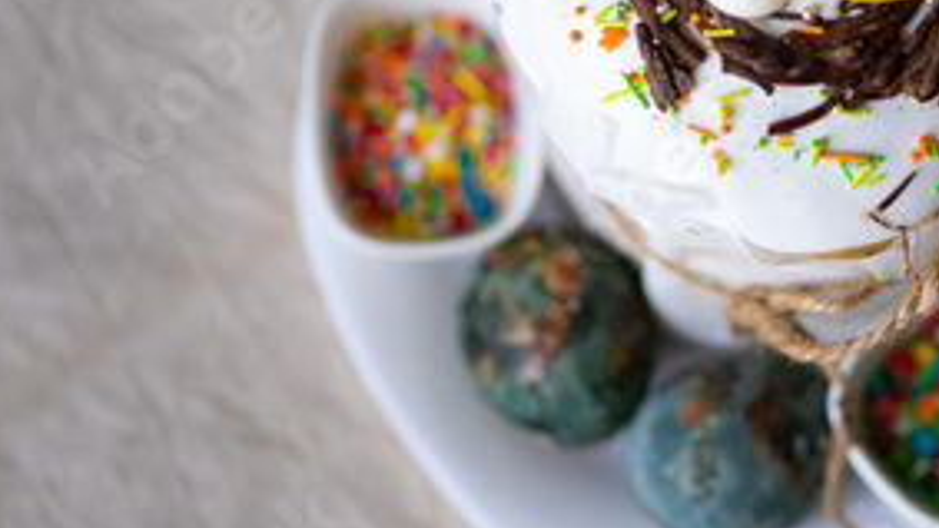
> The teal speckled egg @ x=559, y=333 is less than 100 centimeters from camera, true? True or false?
true
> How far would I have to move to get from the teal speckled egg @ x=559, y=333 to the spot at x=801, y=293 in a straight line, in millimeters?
I get 84 millimeters.
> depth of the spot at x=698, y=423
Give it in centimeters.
Maybe 49.0 centimeters.
